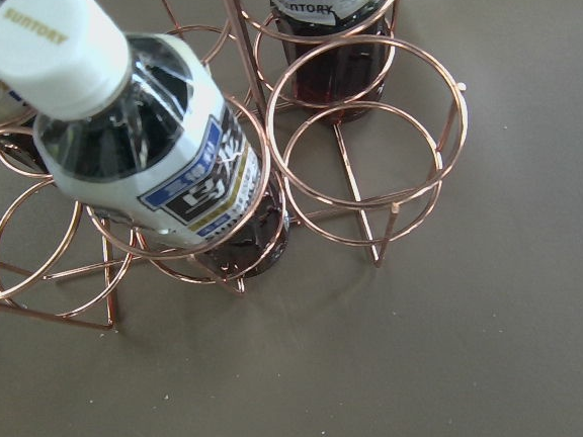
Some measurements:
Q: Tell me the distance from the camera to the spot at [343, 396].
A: 0.281 meters
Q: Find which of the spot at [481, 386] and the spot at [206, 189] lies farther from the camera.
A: The spot at [481, 386]
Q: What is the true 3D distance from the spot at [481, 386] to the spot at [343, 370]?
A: 0.079 meters
